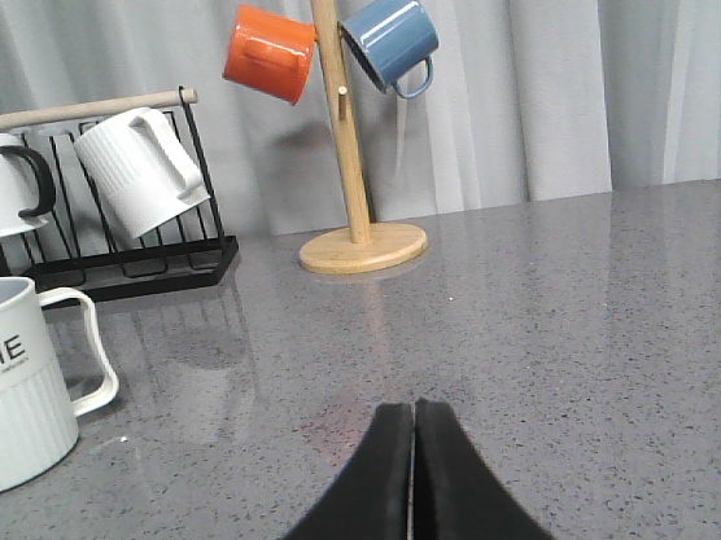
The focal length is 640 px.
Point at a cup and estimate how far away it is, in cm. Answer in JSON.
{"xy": [33, 382], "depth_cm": 33.2}
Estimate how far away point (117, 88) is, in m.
0.708
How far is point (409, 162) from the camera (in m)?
0.719
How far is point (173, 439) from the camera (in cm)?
35.4
